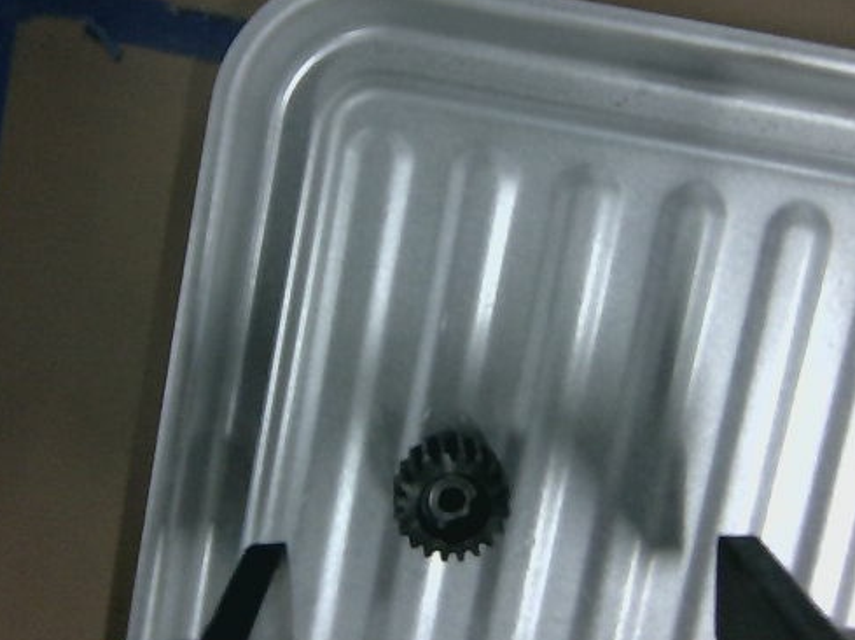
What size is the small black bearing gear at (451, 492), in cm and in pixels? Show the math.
True span ≈ 2.2 cm
Opposite edges: (451, 431), (451, 553)
Apparent span = 553 − 431 = 122 px
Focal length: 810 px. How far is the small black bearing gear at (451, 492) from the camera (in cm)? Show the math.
Distance from the camera = focal length × true span / apparent span = 810 × 2.2 / 122 = 14.6 cm
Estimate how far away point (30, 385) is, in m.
0.159
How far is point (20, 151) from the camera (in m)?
0.156
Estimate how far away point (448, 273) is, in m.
0.154
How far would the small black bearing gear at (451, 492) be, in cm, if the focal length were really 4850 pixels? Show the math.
Distance from the camera = focal length × true span / apparent span = 4850 × 2.2 / 122 = 87.5 cm
